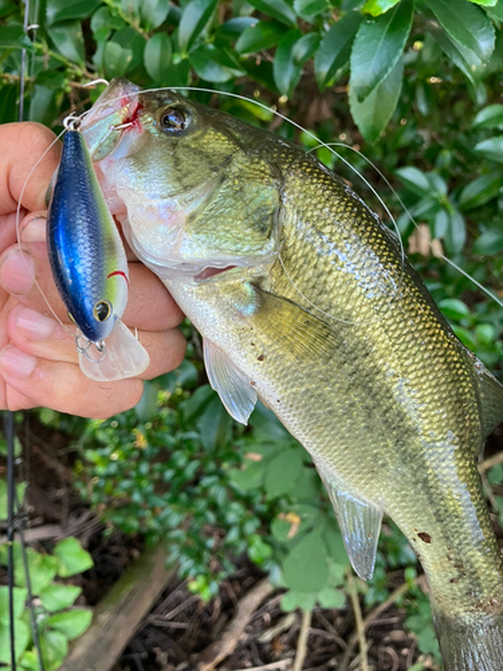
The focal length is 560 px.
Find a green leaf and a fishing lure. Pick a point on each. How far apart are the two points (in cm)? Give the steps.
Green leaf: pixel (377, 105), depth: about 23.8 cm
Fishing lure: pixel (90, 265), depth: about 16.3 cm
Offset in the image plane: about 12.6 cm
Depth offset = 23.8 - 16.3 = 7.5 cm
Distance = sqrt(offset in the image plane^2 + depth offset^2) = sqrt(12.6^2 + 7.5^2) = 14.7 cm
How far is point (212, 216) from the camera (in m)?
0.21
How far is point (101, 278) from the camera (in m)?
0.17
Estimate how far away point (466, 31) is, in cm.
20.9
